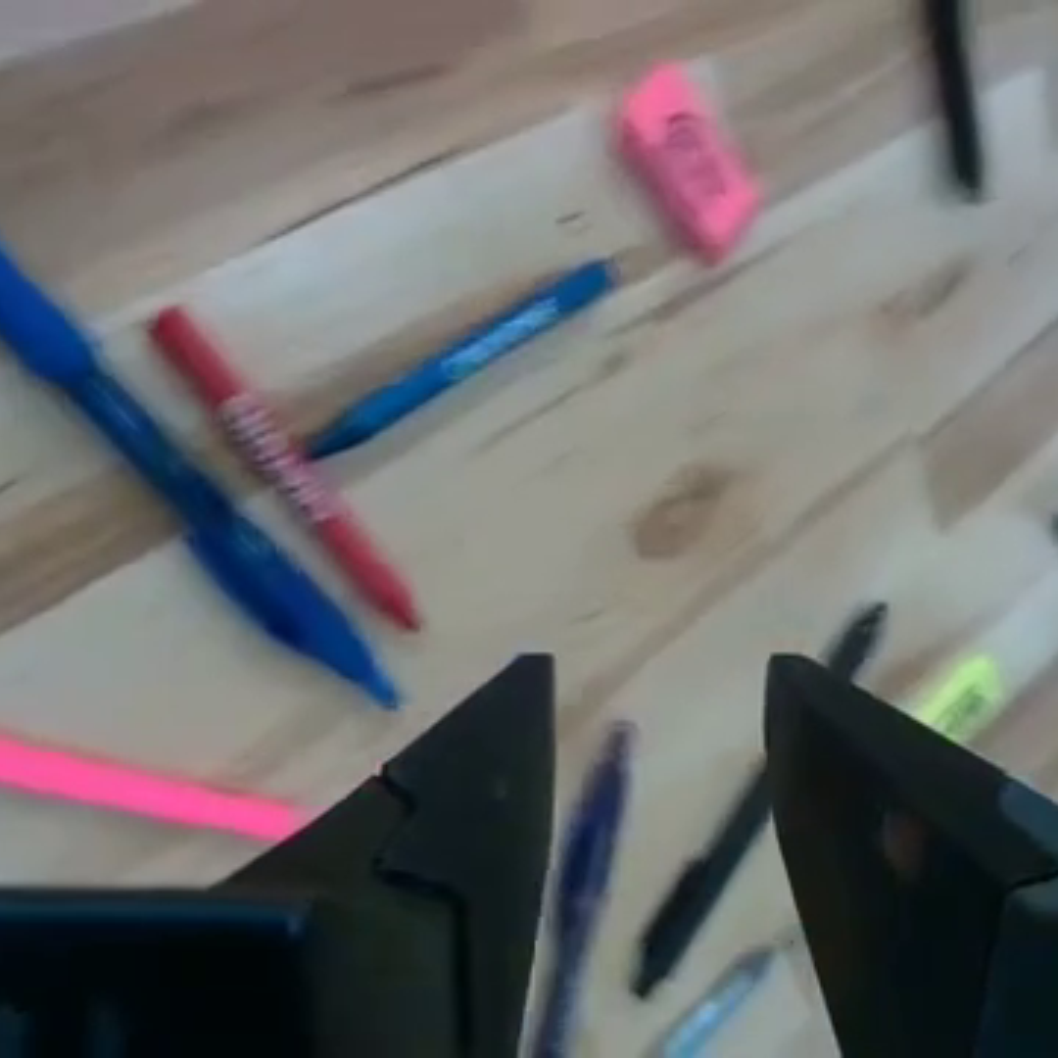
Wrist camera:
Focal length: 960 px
How long is the pink eraser at column 683, row 157 please?
Answer:
It's 49mm long.
What distance separates the red crayon at column 260, row 436 from the camera?
Answer:
Maybe 201mm.
Between the pink eraser at column 683, row 157 and the pink stick at column 10, row 768, which is further from where the shot was taken?
Answer:
The pink eraser lies farther out.
